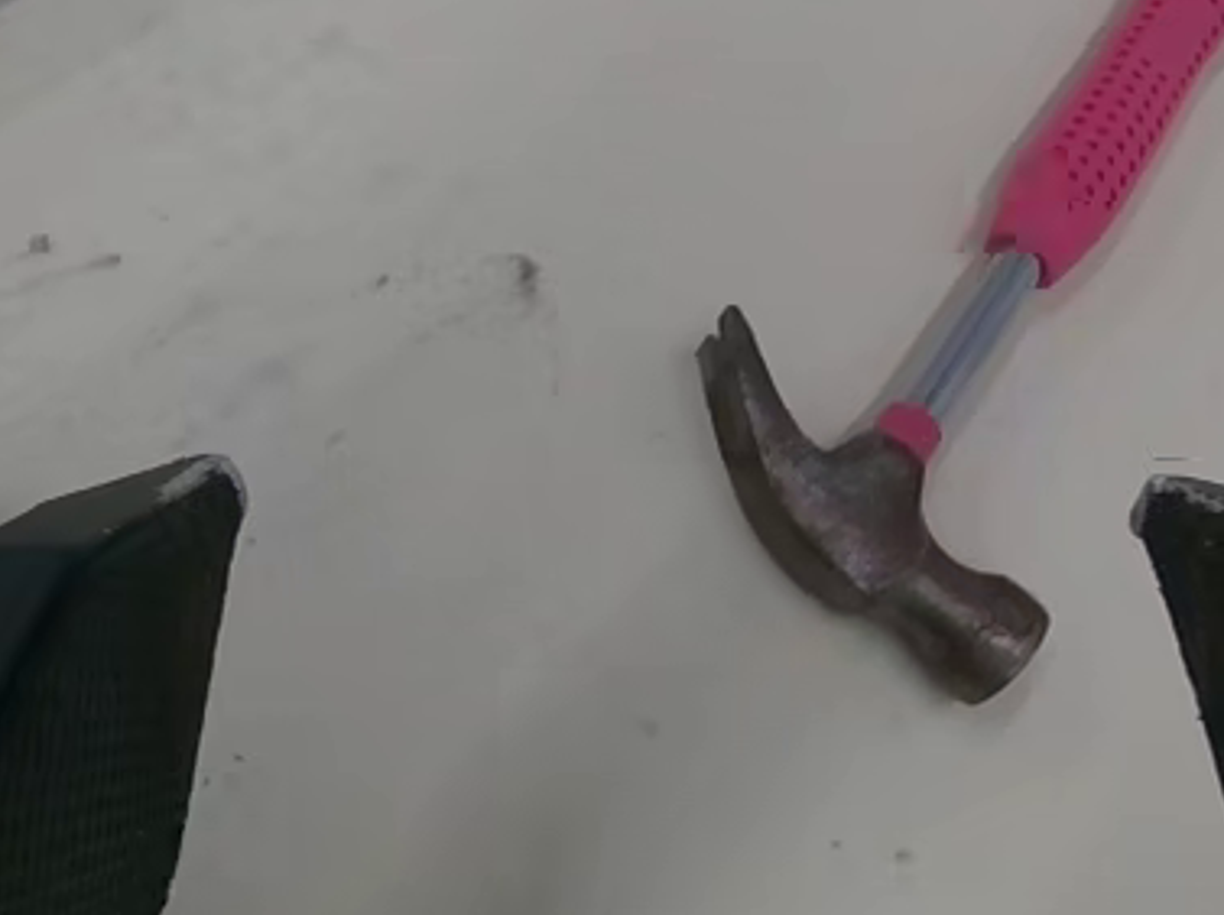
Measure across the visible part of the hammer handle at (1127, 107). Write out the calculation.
Physical size ≈ 2.1 cm
Edges: (1078, 76), (1168, 134)
Size in pixels = √((1168 − 1078)² + (134 − 76)²) = 107 px
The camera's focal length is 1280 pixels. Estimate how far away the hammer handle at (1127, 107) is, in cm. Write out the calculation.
Distance = focal length × physical size / size in pixels = 1280 × 2.1 / 107 = 25.1 cm
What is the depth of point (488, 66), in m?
0.233
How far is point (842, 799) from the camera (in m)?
0.195
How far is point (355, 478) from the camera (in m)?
0.201
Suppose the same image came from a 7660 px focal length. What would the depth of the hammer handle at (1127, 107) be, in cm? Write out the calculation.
Distance = focal length × physical size / size in pixels = 7660 × 2.1 / 107 = 150.3 cm
